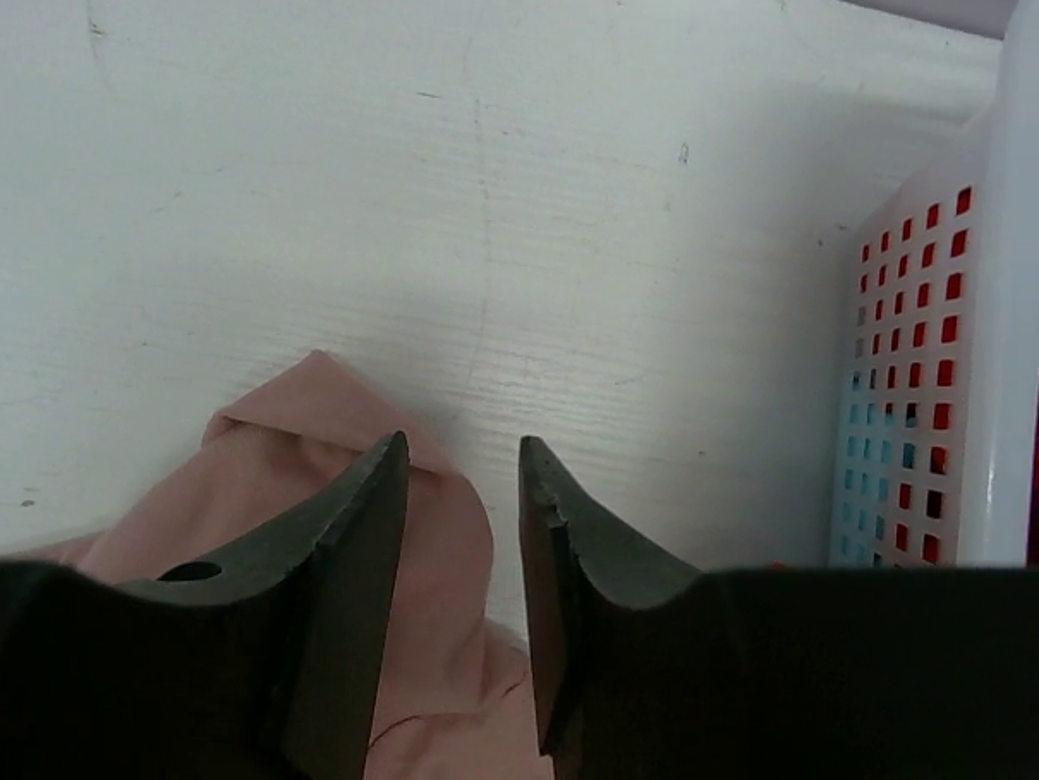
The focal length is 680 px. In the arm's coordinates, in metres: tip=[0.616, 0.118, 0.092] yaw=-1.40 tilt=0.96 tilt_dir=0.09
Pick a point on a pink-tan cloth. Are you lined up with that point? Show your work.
Pink-tan cloth: pixel (452, 712)
Spot straight below the gripper: (445, 443)
Error right in the image ≈ 0.004 m
Error up in the image ≈ -0.085 m
Image right, in the arm's axes = (cos(yaw), sin(yaw)) = (cos(-1.40), sin(-1.40)) = (0.170, -0.985)
Image up, in the arm's axes = (-sin(yaw), cos(yaw)) = (0.985, 0.170)
Move = error right × image right + error up × image up = 0.004 × (0.170, -0.985) + (-0.085) × (0.985, 0.170) = (-0.083, -0.018) m
Target = tip + move = (0.616, 0.118) + (-0.083, -0.018) = (0.533, 0.100) m
Distance to move = √((-0.083)² + (-0.018)²) = 0.085 m
Lined up (within 0.02 m)? 0.085 ≥ 0.02, so no
